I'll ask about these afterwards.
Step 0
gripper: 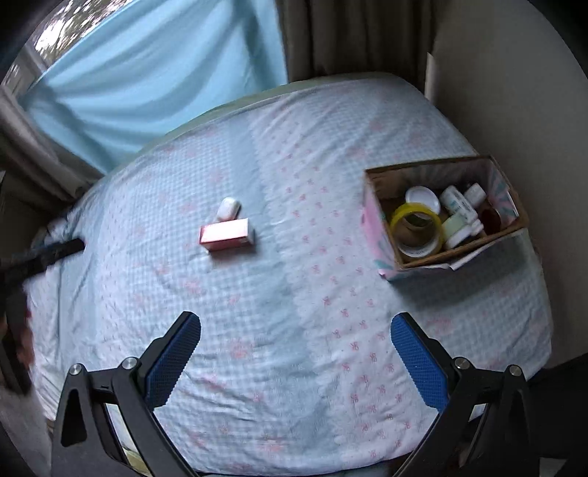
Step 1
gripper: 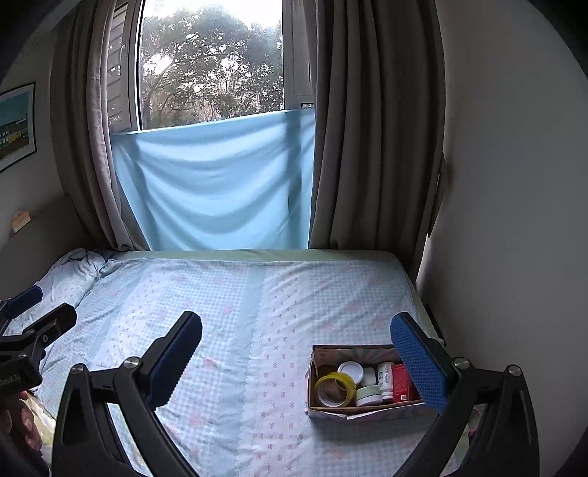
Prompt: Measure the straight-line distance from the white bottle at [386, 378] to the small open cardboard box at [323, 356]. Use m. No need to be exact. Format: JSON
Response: {"result_m": 0.18}

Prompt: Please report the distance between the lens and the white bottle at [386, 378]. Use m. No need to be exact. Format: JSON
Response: {"result_m": 0.47}

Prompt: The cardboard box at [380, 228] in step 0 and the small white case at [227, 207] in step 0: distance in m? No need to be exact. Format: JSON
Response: {"result_m": 0.31}

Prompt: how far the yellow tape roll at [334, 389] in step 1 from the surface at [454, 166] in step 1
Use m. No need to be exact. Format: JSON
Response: {"result_m": 0.87}

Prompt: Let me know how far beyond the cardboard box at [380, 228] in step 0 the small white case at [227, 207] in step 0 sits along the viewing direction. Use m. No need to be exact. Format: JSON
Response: {"result_m": 0.14}

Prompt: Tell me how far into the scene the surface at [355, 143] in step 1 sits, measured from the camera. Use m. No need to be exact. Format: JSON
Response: {"result_m": 0.76}

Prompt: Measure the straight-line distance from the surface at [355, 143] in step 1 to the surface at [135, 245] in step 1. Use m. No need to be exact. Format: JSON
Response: {"result_m": 1.30}

